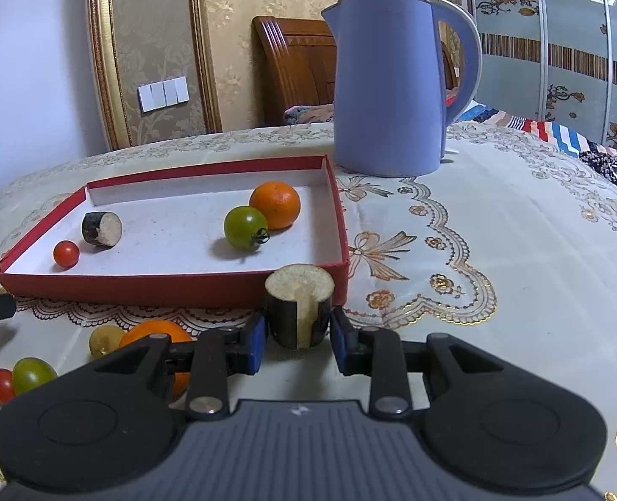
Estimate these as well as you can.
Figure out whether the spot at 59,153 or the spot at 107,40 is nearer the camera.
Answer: The spot at 107,40
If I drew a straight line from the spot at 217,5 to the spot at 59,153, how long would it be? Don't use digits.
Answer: Seventy-nine centimetres
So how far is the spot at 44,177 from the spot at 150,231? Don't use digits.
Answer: Fifty-seven centimetres
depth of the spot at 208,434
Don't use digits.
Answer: Five centimetres
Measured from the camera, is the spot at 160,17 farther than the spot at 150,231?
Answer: Yes
